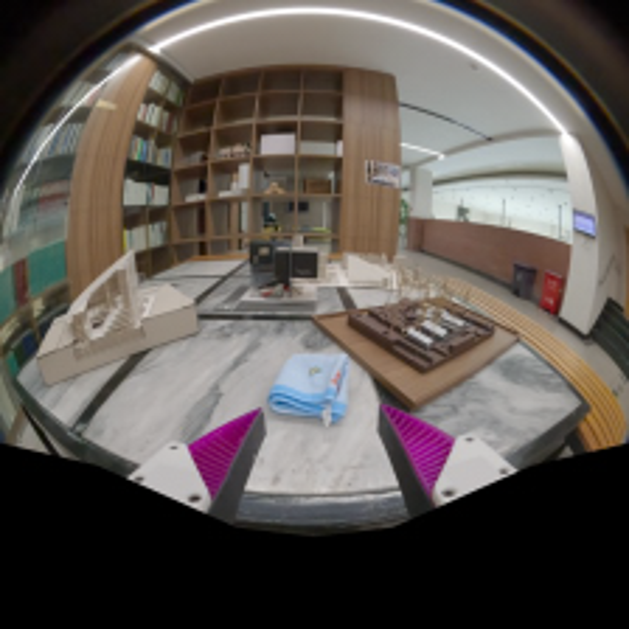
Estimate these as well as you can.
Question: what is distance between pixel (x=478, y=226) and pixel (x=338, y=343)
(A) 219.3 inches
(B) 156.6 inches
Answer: A

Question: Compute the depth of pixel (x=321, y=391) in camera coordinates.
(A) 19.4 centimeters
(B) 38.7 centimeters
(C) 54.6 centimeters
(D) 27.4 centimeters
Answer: B

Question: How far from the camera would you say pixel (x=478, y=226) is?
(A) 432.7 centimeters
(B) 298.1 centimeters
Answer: A

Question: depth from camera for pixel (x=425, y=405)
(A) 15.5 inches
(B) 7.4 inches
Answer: A

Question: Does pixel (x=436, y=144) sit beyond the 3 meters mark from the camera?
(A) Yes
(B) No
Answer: A

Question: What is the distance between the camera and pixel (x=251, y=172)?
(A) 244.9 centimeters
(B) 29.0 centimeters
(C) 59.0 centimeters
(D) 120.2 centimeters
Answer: A

